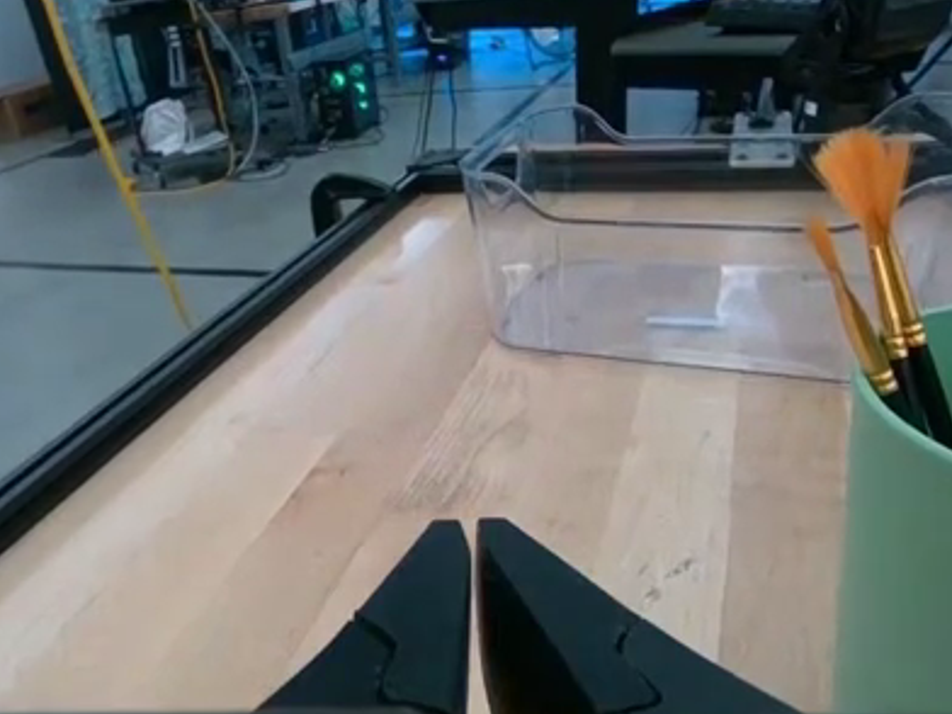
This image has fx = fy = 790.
Forward distance along the gripper's pointing direction, fingertips to the thin brush at pixel (856,324)? In m, please.
0.079 m
Quick one: lateral offset from the jaws to the thin brush at pixel (856,324)? In m, please.
0.096 m to the right
What is the full left/right, up/down, forward/back move of the jaws toward the brush handle at pixel (926,375)? In m, please.
0.111 m to the right, then 0.002 m up, then 0.072 m forward
Gripper-frame vertical error to the thin brush at pixel (856,324)? In m, please.
0.013 m up
